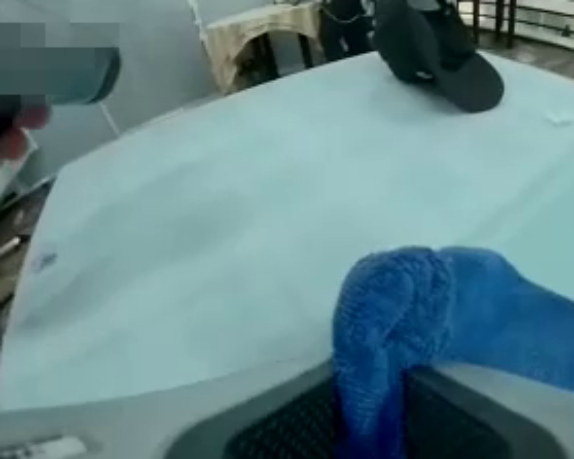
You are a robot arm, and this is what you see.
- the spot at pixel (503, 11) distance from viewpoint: 235 centimeters
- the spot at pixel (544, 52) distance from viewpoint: 205 centimeters
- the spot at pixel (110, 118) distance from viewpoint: 272 centimeters
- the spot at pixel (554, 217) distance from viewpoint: 17 centimeters
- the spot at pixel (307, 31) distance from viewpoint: 188 centimeters
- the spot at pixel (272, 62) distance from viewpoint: 266 centimeters
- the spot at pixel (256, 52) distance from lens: 252 centimeters
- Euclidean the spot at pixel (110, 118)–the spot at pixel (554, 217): 330 centimeters
